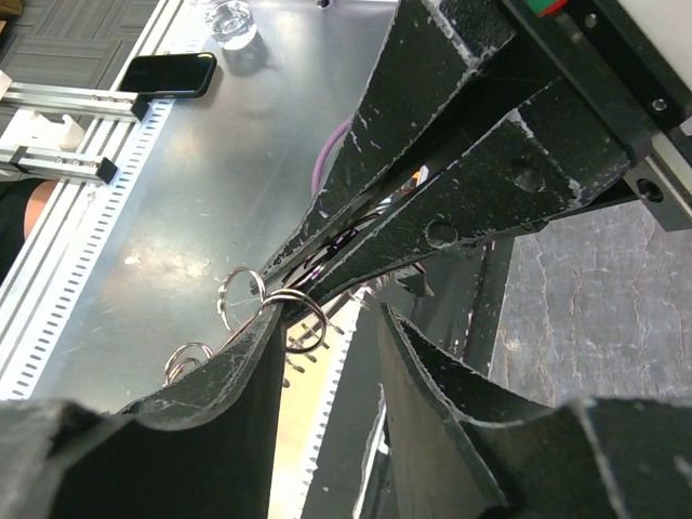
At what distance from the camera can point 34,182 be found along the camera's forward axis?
2.487 ft

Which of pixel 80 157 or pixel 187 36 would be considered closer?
pixel 80 157

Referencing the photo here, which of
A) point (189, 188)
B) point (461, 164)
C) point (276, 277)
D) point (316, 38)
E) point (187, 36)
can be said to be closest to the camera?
point (461, 164)

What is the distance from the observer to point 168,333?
53.3cm

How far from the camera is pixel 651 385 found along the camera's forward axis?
0.422 meters

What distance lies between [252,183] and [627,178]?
1.744 ft

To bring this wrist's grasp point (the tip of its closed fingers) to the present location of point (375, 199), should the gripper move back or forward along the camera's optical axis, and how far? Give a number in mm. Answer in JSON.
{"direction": "back", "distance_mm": 20}

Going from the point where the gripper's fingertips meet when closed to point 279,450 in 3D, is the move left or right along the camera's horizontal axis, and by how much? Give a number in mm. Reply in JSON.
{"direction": "left", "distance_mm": 61}

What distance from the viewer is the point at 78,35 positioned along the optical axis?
2.132 m

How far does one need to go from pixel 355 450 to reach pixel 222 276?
24.7 cm

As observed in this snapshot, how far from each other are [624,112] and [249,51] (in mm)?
690

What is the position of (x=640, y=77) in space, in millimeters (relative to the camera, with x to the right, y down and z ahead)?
(53, -33, 84)

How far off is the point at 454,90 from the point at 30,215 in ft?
2.737

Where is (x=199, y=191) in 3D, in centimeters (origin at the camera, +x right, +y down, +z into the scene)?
(-19.0, -8.8, 60.2)

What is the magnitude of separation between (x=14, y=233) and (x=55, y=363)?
32.4 centimetres

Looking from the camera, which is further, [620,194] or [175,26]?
[175,26]

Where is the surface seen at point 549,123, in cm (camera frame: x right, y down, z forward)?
(3.6, -2.4, 8.2)

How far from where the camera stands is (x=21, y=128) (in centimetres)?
72.0

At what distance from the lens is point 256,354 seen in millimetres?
102

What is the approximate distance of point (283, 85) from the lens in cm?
64.3

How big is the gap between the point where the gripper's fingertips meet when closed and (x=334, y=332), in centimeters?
35.0

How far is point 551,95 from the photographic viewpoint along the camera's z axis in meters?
0.082

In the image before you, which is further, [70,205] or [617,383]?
[70,205]

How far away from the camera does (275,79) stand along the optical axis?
2.135 feet

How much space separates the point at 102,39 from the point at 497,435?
8.342 feet

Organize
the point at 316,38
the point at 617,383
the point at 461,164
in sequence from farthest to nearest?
the point at 316,38 > the point at 617,383 > the point at 461,164

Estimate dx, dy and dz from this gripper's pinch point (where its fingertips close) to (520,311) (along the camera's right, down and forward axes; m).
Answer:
(0.180, 0.035, 0.320)
